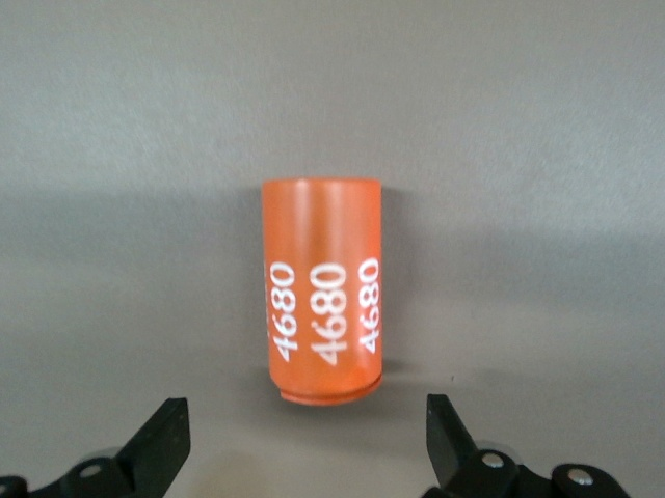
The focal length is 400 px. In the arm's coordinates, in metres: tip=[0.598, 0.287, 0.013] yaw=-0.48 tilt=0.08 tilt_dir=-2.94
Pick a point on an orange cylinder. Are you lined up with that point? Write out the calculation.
Orange cylinder: at (322, 222)
Spot straight below the gripper: (316, 381)
Offset right in the image ≈ 0.008 m
Offset up in the image ≈ 0.075 m
Image right, in the arm's axes = (cos(yaw), sin(yaw)) = (cos(-0.48), sin(-0.48)) = (0.887, -0.462)
Image up, in the arm's axes = (-sin(yaw), cos(yaw)) = (0.462, 0.887)
Move = offset right * image right + offset up * image up = 0.008 * (0.887, -0.462) + 0.075 * (0.462, 0.887) = (0.042, 0.063) m
Goal = tip + move = (0.598, 0.287) + (0.042, 0.063) = (0.640, 0.350) m
Distance to move = sqrt(0.042^2 + 0.063^2) = 0.076 m
Lined up (within 0.02 m)? 0.076 >= 0.02, so no
